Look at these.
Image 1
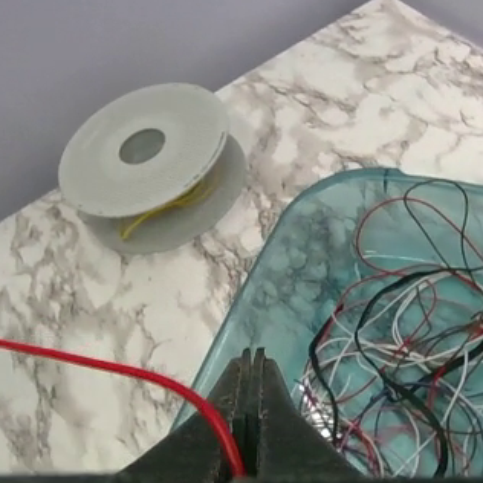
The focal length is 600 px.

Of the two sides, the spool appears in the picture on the left.
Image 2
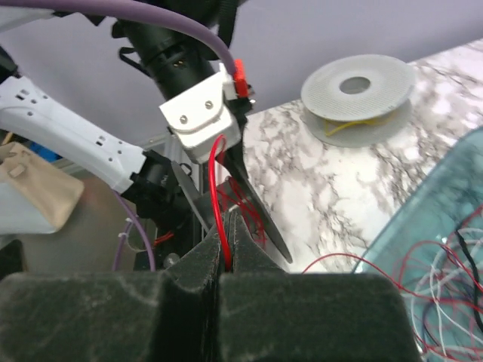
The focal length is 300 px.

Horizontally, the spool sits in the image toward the right.
